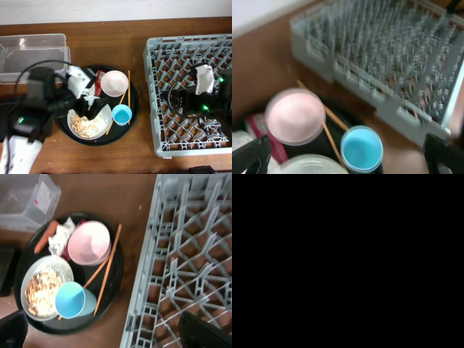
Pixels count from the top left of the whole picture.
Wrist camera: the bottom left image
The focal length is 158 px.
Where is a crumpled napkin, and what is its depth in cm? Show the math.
Pixel: (60, 237)
Edges: (51, 254), (69, 217)
Size in pixels = √((69 − 51)² + (254 − 217)²) = 41 px
Physical size ≈ 13.5 cm
Depth = focal length × physical size / size in pixels = 158 × 13.5 / 41 = 52.0 cm
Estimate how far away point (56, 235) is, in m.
0.510
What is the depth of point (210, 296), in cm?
30.7
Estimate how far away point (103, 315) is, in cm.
38.8
